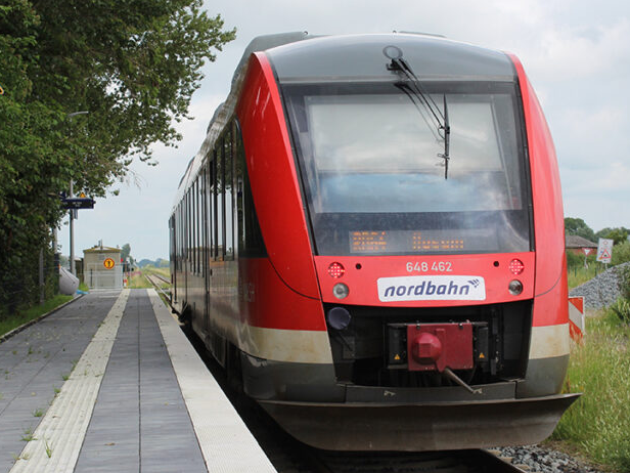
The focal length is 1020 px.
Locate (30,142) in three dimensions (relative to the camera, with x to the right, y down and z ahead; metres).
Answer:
(-4.89, -1.61, 17.56)

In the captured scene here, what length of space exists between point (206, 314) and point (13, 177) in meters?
7.42

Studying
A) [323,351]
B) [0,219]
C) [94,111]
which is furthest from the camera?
[94,111]

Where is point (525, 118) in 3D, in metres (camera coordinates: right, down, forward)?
(1.69, -0.95, 8.24)

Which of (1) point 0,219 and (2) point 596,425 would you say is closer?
(2) point 596,425

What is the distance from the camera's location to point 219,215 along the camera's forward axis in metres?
10.5

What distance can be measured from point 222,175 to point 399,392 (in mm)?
3589

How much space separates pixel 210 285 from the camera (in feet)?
38.8

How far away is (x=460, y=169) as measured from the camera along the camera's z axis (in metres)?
8.06

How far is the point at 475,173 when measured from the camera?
26.5ft

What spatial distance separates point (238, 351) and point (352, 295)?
6.25 ft

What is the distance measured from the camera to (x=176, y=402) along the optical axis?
9.07 m

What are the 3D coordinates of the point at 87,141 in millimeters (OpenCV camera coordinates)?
(-5114, -2126, 22991)

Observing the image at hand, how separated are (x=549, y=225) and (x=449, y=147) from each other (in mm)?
988

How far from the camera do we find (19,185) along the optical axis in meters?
19.0

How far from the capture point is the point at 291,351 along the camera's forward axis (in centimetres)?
752

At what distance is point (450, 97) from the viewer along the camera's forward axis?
8286 millimetres

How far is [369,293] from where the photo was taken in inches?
295

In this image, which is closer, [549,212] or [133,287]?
[549,212]

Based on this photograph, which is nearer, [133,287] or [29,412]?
[29,412]

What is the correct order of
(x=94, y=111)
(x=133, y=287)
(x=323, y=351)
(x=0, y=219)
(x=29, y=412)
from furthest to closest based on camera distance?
(x=133, y=287), (x=94, y=111), (x=0, y=219), (x=29, y=412), (x=323, y=351)

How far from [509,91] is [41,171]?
13263 millimetres

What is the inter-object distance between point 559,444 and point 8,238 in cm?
1756
